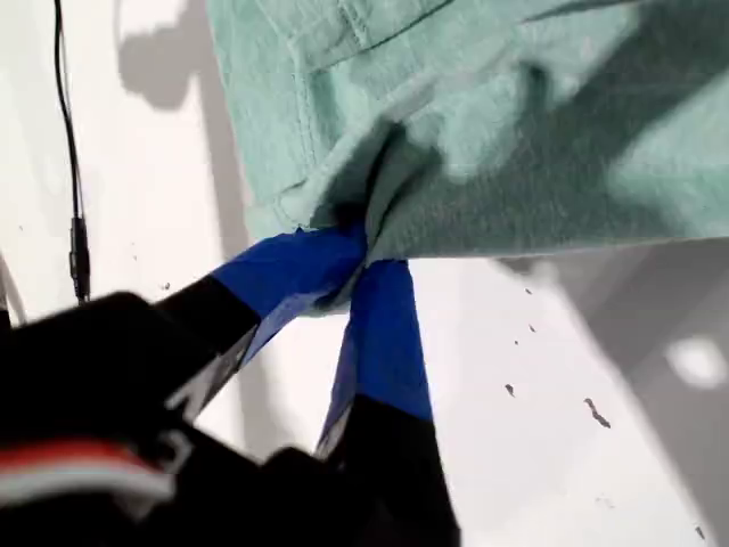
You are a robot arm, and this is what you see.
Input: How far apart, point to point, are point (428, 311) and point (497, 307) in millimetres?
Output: about 31mm
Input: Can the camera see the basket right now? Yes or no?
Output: no
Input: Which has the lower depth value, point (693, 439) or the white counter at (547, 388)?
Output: point (693, 439)
